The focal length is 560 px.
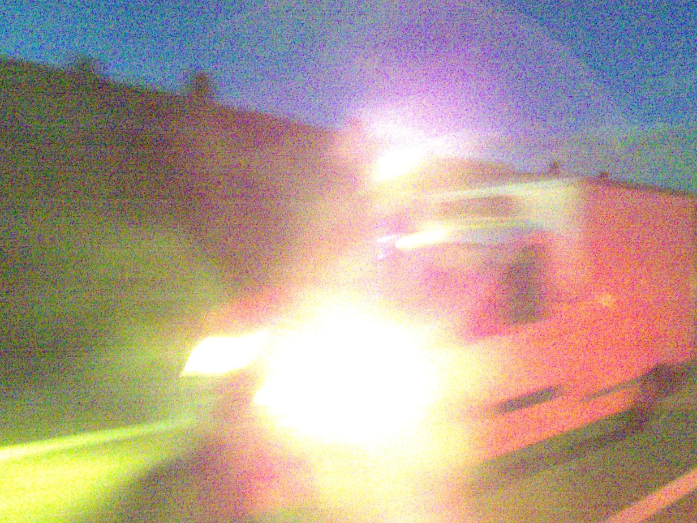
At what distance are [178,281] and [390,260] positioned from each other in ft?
34.6

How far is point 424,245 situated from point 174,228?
1330cm

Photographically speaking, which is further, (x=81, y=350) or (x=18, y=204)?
(x=18, y=204)

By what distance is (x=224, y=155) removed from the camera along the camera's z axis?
895 inches

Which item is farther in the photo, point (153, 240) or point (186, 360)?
point (153, 240)

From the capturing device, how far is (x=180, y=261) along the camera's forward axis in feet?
51.0

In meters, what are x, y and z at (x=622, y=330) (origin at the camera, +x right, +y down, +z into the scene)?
(2.42, 0.58, 4.83)

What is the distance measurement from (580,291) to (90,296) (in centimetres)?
1162

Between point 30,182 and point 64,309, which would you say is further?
point 30,182

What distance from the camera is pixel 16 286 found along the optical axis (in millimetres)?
12477

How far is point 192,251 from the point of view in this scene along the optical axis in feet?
53.3

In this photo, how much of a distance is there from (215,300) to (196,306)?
2.02 ft

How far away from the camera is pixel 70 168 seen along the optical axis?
1746 centimetres

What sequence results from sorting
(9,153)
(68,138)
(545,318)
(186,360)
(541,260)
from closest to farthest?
(545,318) → (541,260) → (186,360) → (9,153) → (68,138)

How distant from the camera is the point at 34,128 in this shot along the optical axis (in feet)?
61.3

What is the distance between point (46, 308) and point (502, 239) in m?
11.0

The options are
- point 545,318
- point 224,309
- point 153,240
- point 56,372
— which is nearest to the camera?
point 545,318

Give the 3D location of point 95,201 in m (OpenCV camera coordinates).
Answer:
(-7.18, -1.64, 16.45)

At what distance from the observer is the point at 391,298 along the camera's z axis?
458 centimetres

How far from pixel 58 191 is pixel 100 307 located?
474 cm

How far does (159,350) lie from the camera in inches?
406

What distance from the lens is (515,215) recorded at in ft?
16.1

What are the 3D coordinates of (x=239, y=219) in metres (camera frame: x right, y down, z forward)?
(-3.60, -1.33, 18.83)
